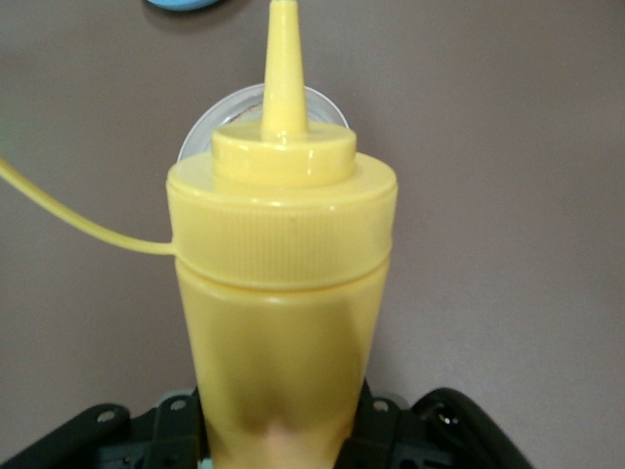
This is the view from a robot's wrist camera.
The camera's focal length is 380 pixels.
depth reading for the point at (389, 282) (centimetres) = 35.7
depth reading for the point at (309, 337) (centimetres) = 7.7
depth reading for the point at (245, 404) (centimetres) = 9.6
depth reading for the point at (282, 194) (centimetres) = 6.7
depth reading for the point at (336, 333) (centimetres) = 7.9
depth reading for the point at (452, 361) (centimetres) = 32.5
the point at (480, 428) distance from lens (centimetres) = 10.3
